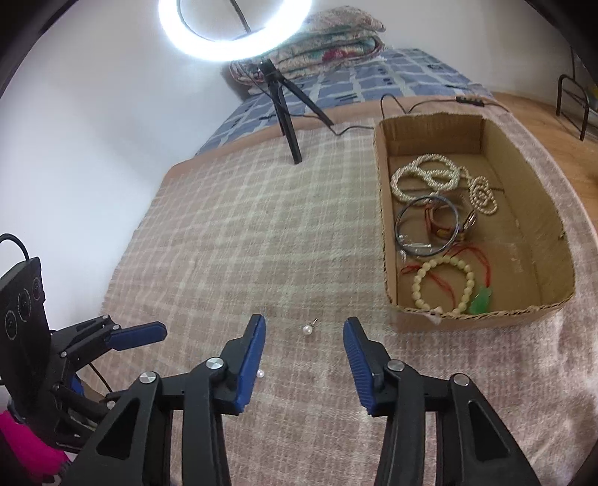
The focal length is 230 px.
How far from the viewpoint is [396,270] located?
8.05 inches

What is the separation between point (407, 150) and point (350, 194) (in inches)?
4.46

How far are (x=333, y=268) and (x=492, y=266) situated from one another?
0.167 m

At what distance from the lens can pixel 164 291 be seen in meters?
0.335

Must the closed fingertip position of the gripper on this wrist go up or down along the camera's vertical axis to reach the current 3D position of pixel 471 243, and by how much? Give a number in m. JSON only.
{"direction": "up", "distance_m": 0.053}

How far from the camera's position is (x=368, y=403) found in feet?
0.215

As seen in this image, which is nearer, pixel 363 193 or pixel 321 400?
pixel 321 400

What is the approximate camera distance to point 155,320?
30.9cm

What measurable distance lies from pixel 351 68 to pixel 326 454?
1.187 metres

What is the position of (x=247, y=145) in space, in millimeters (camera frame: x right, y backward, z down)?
(-132, -511, -285)

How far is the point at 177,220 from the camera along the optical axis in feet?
1.453

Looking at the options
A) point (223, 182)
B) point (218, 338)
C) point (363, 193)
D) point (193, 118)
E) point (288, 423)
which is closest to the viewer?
point (288, 423)

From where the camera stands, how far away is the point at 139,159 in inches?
20.95

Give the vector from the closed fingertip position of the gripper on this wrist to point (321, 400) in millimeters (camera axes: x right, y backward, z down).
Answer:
(17, -46, 86)

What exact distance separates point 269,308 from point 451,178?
0.262m

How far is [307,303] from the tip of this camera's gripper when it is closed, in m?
0.102

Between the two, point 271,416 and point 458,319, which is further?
point 271,416

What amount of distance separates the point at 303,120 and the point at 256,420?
22.34 inches

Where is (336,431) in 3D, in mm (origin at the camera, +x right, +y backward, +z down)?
(30, -154, 145)

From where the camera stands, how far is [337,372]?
18.4 centimetres

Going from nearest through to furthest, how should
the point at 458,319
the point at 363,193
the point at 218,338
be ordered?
the point at 458,319 < the point at 218,338 < the point at 363,193

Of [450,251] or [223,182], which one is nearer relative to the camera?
[450,251]

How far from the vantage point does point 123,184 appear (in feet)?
1.619

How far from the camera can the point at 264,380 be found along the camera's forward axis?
8.00 inches

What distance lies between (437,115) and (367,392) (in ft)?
1.064

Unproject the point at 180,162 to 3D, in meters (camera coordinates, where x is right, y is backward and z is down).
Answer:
(-0.430, -0.690, -0.351)

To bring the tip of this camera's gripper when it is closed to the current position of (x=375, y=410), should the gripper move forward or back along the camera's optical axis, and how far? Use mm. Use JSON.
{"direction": "back", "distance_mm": 68}
